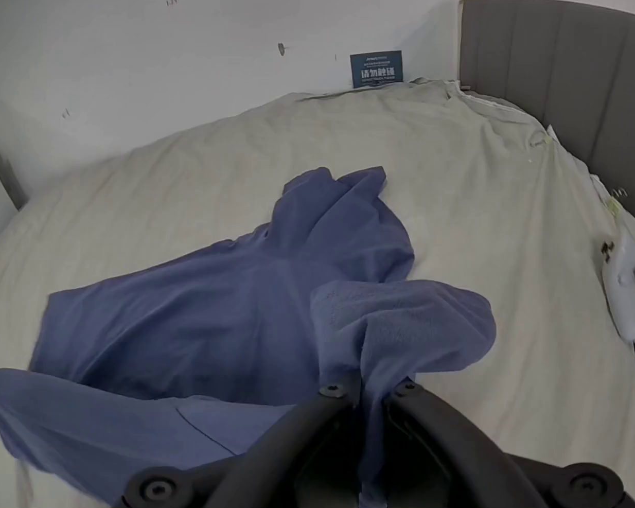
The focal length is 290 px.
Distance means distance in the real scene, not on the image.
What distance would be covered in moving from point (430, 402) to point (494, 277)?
0.25 meters

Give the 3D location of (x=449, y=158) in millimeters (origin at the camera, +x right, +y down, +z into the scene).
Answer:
(209, -157, 422)

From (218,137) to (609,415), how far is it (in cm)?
91.6

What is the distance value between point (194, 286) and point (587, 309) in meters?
0.45

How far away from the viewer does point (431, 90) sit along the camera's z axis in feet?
2.25

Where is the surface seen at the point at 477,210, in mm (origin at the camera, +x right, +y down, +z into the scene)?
(203, -55, 331)

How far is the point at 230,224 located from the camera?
43.0 centimetres

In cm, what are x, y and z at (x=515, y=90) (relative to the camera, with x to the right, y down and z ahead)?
(42.2, -36.9, 47.5)

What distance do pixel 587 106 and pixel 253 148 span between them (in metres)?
0.65

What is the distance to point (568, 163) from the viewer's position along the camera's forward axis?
32.2 centimetres

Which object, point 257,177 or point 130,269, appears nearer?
point 130,269

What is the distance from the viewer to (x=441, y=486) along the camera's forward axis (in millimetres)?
53

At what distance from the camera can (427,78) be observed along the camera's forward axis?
868mm

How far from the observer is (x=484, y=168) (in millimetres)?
383

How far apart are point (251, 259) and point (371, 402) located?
0.953ft

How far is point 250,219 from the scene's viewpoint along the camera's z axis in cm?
42.7

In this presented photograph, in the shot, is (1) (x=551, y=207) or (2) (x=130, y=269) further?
(2) (x=130, y=269)

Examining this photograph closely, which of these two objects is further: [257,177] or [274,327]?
[257,177]

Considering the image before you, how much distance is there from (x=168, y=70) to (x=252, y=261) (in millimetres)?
923

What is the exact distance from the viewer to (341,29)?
0.77 m

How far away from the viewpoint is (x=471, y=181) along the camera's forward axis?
0.37 meters
